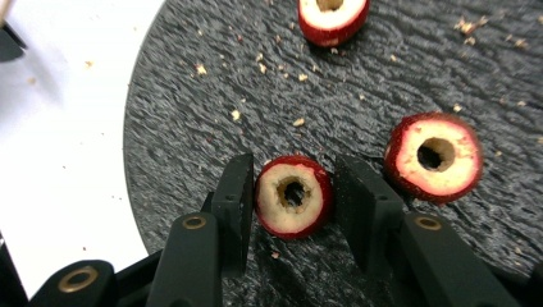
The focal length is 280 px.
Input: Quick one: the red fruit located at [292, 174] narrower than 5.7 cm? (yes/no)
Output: Yes.
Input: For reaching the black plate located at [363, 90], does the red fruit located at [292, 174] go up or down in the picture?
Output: up
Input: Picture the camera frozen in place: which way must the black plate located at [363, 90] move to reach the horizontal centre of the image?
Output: left
